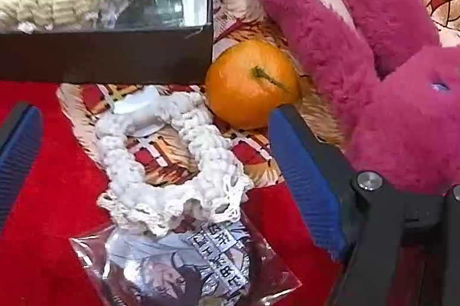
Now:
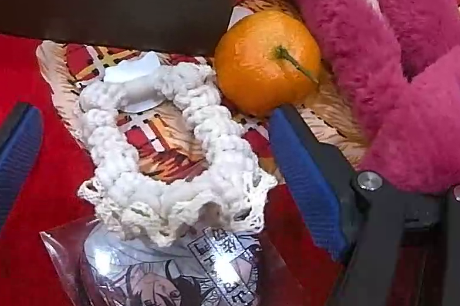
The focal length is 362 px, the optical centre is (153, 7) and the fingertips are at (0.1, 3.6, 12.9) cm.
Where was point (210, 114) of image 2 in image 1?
[200, 132]
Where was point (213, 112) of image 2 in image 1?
[202, 131]
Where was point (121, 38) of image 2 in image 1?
[126, 77]
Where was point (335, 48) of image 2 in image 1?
[313, 59]
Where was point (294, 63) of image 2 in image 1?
[271, 80]
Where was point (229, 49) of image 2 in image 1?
[215, 76]
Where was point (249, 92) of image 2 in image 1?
[234, 110]
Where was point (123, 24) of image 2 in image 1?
[126, 65]
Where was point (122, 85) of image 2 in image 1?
[129, 114]
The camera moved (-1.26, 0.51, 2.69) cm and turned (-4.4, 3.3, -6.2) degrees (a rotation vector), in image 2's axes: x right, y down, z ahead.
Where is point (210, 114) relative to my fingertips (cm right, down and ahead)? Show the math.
In image 1: (200, 132)
Lens distortion: small
Corrected for the turn = (200, 132) rotated by (4.4, -3.3, 6.2) degrees = (166, 104)
Parallax in x = 166 - 210 = -44 px
Pixels from centre = 166 - 153 = 13 px
Depth = (focal length * move right - pixels from centre * move ahead) / parallax = (362 * (-1.26) - 13 * 2.69) / (-44) = (-456.12 - 34.97) / (-44) = -491.09 / (-44) = 11.2 cm
Right of the camera = (x - centre x) * depth / focal length = (210 - 153) * 11.2 / 362 = 1.8 cm
Down from the camera = (y - centre y) * depth / focal length = (114 - 7) * 11.2 / 362 = 3.3 cm
Offset = (right, down, depth) - fingertips = (1.8, 3.3, 11.2) - (0.1, 3.6, 12.9) = (1.7, -0.3, -1.7) cm
Between the fingers? yes
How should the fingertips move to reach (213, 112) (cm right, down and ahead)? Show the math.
In image 1: (202, 131)
Lens distortion: small
Corrected for the turn = (202, 131) rotated by (4.4, -3.3, 6.2) degrees = (168, 103)
Parallax in x = 168 - 213 = -45 px
Pixels from centre = 168 - 153 = 15 px
Depth = (focal length * move right - pixels from centre * move ahead) / parallax = (362 * (-1.26) - 15 * 2.69) / (-45) = (-456.12 - 40.35) / (-45) = -496.47 / (-45) = 11.0 cm
Right of the camera = (x - centre x) * depth / focal length = (213 - 153) * 11.0 / 362 = 1.8 cm
Down from the camera = (y - centre y) * depth / focal length = (112 - 7) * 11.0 / 362 = 3.2 cm
Offset = (right, down, depth) - fingertips = (1.8, 3.2, 11.0) - (0.1, 3.6, 12.9) = (1.7, -0.4, -1.9) cm
Between the fingers? yes
